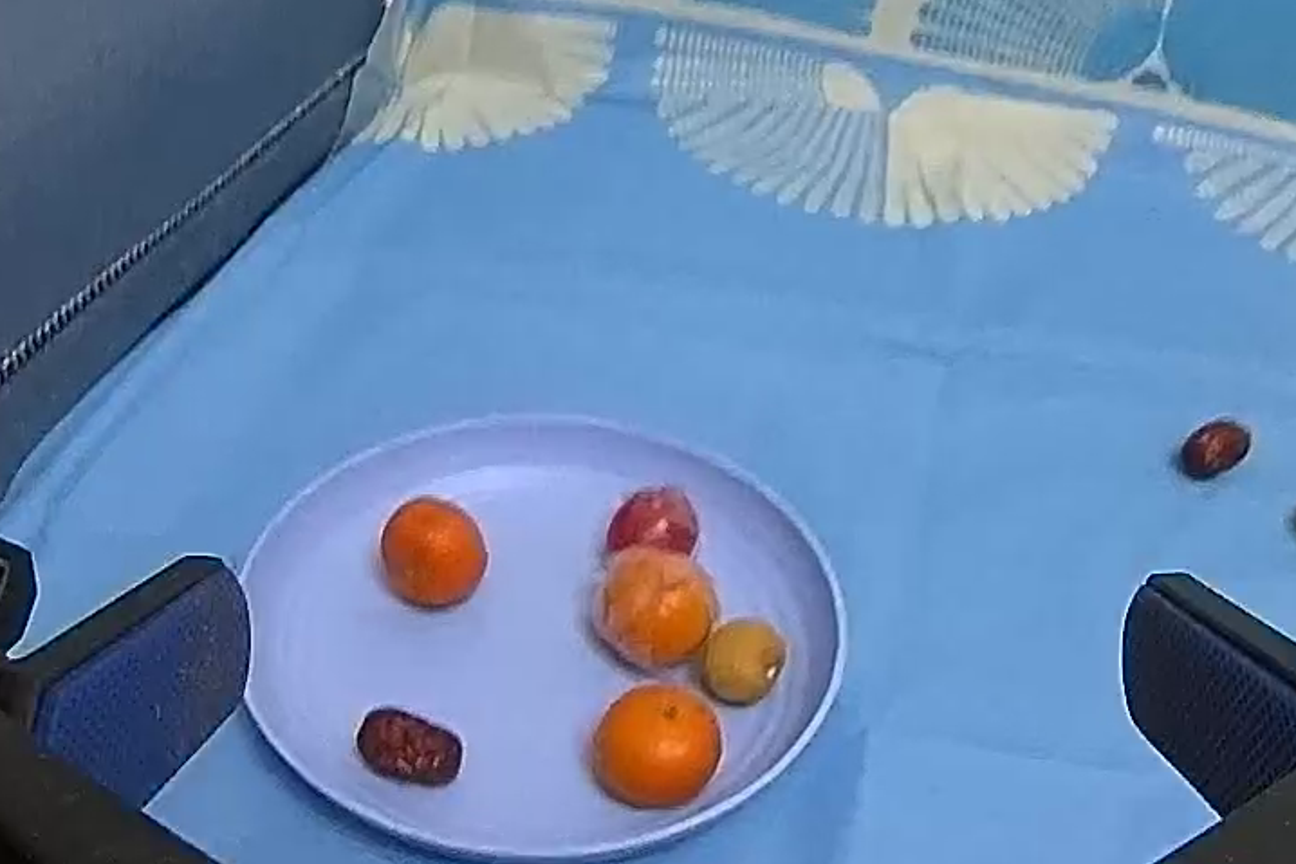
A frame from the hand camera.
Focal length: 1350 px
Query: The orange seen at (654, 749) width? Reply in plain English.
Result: Edge to edge, the orange seen at (654, 749) spans 38 mm.
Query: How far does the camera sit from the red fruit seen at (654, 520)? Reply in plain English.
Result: The range from the camera to the red fruit seen at (654, 520) is 461 mm.
